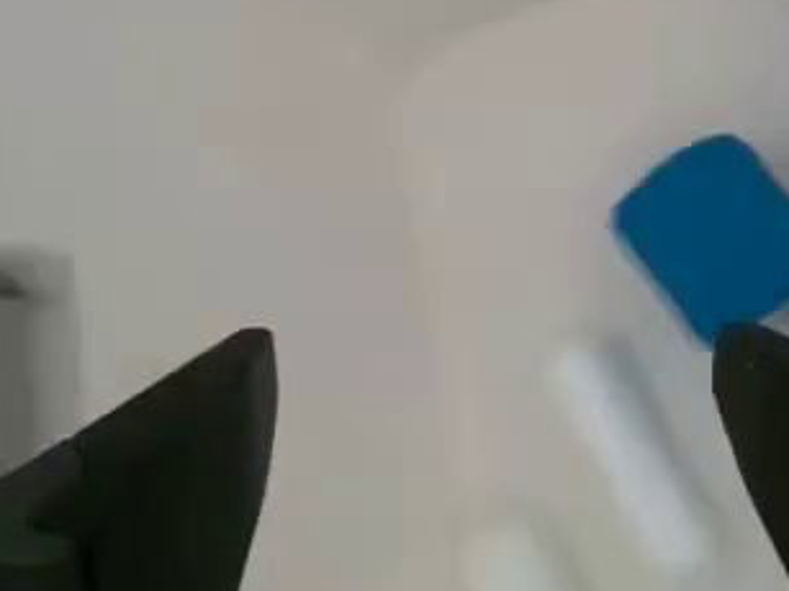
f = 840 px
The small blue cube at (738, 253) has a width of 44 mm.
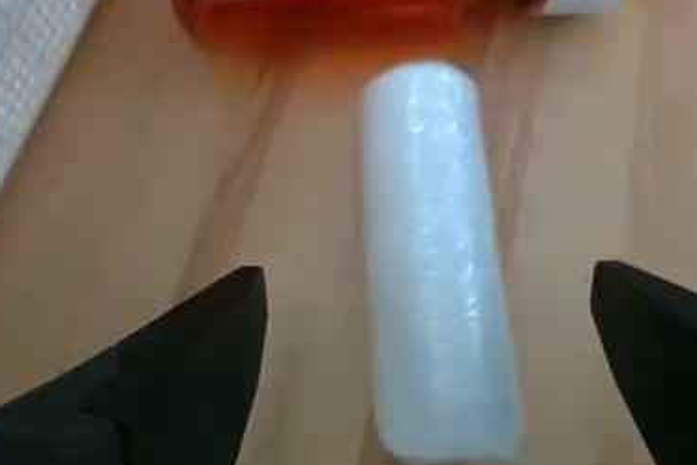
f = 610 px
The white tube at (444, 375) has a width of 25 mm.
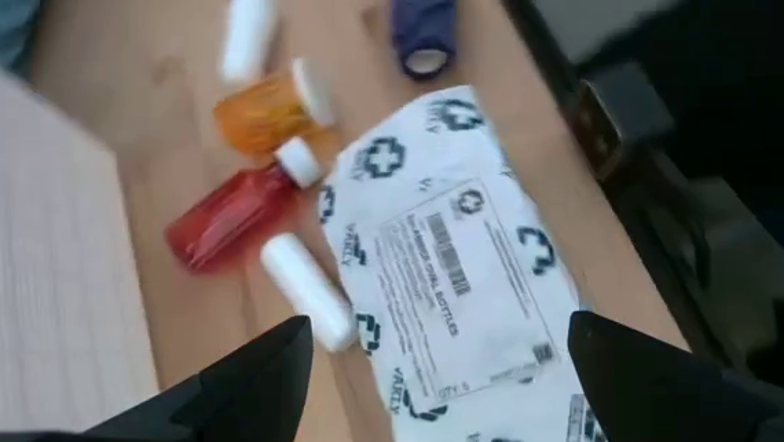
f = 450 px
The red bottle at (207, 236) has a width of 34 mm.
